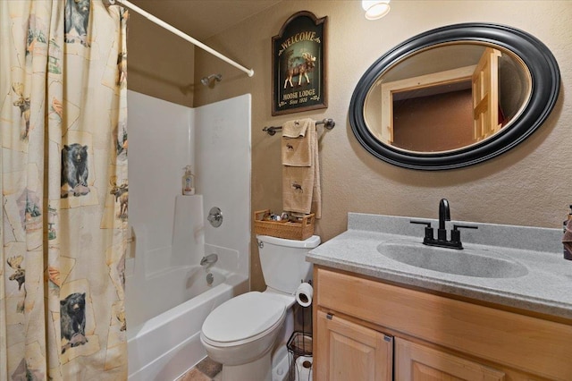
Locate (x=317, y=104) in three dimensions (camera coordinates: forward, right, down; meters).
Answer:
(1.53, 0.21, -0.56)

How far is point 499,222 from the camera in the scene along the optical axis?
1.08m

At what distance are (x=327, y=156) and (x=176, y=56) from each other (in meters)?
1.71

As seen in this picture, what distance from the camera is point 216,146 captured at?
202 centimetres

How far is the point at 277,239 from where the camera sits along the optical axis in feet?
4.70

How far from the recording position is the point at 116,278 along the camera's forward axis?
1081 mm

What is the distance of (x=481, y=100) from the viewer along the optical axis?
110 cm

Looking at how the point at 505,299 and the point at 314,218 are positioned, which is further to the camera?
the point at 314,218

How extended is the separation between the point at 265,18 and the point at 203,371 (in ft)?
7.98

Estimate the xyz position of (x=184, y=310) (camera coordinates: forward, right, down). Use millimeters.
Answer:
(1372, -591, 701)

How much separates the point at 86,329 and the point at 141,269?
0.84 meters

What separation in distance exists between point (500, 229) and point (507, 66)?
73 cm

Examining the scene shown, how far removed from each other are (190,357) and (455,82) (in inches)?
83.0

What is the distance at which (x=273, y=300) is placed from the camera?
1.36 meters

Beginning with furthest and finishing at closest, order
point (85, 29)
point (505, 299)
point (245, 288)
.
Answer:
point (245, 288)
point (85, 29)
point (505, 299)

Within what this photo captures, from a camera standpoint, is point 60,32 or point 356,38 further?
point 356,38

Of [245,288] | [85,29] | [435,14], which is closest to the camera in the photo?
[85,29]

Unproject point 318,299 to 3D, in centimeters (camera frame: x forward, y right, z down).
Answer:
(96, 13, 44)

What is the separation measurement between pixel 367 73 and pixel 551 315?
1.26 m

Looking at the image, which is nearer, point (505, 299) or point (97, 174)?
point (505, 299)

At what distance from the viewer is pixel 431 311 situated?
0.74m

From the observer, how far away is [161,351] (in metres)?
1.28

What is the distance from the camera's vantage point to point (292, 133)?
1.47m
